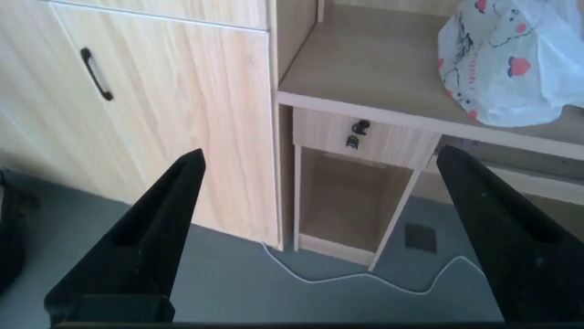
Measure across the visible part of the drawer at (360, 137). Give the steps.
True size ~ 28.1 cm
Edges: (294, 125), (432, 152)
Size in pixels = sqrt((432 - 294)**2 + (152 - 125)**2) = 141 px
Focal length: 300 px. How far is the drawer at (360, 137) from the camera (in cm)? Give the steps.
Distance from the camera = focal length * true size / size in pixels = 300 * 28.1 / 141 = 59.8 cm
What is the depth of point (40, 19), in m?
0.595
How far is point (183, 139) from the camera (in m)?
0.738
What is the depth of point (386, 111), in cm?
53.8
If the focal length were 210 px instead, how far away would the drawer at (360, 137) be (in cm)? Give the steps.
Distance from the camera = focal length * true size / size in pixels = 210 * 28.1 / 141 = 41.9 cm
